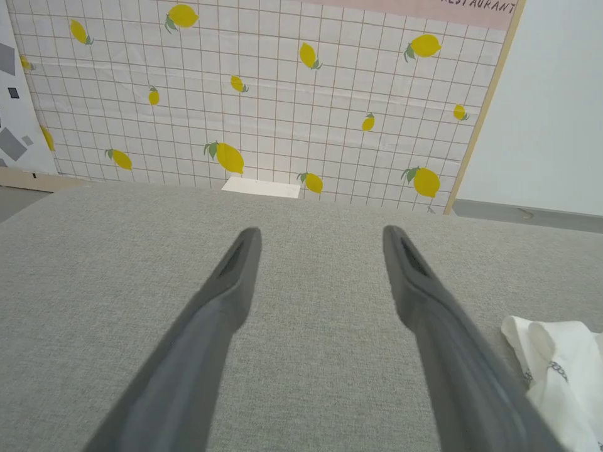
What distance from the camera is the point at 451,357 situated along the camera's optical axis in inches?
3.06

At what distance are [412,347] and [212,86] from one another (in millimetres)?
817

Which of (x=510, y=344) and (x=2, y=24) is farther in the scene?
(x=2, y=24)

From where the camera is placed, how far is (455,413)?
0.070 m

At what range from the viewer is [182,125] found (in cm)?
88.9

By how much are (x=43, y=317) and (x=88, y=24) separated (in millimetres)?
852

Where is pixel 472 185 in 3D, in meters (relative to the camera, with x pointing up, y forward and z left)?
(0.147, 1.091, -0.613)

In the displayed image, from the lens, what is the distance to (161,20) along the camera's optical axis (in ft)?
2.428

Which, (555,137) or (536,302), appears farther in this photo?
(555,137)

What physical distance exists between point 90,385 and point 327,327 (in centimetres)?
16.3

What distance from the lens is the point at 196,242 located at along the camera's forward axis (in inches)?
12.92

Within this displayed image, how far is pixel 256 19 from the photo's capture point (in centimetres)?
72.6

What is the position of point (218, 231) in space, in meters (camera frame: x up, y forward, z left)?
(-0.006, 0.348, 0.093)

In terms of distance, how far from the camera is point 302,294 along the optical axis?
273mm

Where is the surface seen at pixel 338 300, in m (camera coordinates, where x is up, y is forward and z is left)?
(-0.065, 0.271, -0.032)

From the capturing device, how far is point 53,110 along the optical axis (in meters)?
0.890

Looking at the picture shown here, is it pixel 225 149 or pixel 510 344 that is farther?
pixel 225 149

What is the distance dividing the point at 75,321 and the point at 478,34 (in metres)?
0.927

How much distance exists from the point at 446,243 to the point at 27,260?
43.5cm

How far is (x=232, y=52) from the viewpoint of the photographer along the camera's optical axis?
771mm

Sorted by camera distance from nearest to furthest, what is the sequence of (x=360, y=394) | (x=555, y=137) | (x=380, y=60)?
(x=360, y=394) < (x=380, y=60) < (x=555, y=137)

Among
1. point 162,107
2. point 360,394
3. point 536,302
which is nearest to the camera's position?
point 360,394

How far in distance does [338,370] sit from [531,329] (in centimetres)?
15.2
